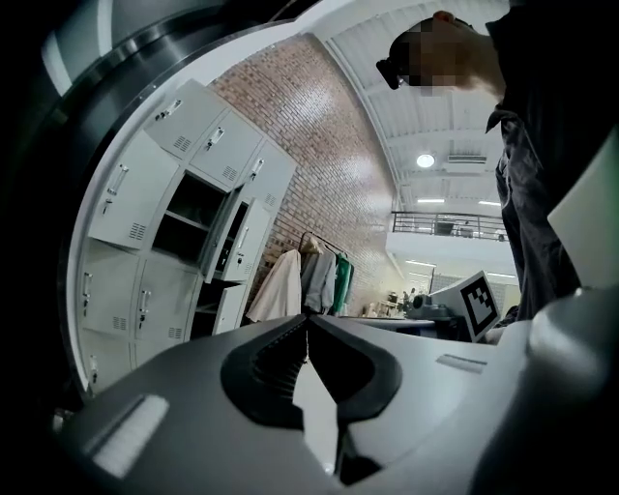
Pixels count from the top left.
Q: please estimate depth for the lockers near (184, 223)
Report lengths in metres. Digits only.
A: 0.62
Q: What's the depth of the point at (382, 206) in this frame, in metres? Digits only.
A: 4.31
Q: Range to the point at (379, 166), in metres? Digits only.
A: 3.92
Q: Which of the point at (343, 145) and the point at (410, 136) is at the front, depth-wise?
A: point at (343, 145)
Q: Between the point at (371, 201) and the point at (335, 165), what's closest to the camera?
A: point at (335, 165)
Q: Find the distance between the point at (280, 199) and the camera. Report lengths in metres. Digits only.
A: 0.96
